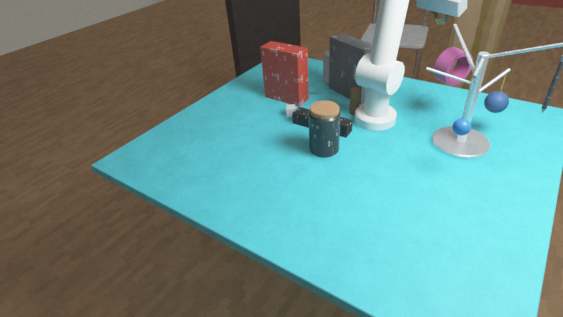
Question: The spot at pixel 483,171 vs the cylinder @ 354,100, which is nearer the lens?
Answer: That would be the spot at pixel 483,171.

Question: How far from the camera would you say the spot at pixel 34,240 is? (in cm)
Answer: About 196.5 centimetres.

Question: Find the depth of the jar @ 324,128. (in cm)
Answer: It's about 104.6 centimetres away.

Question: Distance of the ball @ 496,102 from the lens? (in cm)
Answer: I'd estimate 106.5 centimetres.

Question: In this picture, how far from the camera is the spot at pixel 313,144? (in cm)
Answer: I'd say 109.9 centimetres.

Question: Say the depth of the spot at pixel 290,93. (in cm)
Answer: Estimated at 135.6 centimetres.

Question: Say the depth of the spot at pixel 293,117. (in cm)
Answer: 126.2 centimetres or so.

